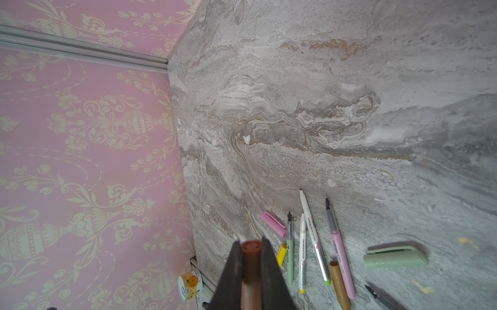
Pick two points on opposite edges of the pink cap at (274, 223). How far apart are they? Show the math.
True size ≈ 5.6 cm
Edge pixels: (263, 212), (286, 234)
Apparent size = √((286 − 263)² + (234 − 212)²) = 32 px
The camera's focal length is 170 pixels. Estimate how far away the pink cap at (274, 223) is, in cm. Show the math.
Distance = focal length × true size / apparent size = 170 × 5.6 / 32 = 29.7 cm
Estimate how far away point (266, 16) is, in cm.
28.4
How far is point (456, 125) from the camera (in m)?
0.149
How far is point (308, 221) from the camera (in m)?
0.258
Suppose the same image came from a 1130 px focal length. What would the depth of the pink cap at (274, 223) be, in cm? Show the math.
Distance = focal length × true size / apparent size = 1130 × 5.6 / 32 = 197.8 cm
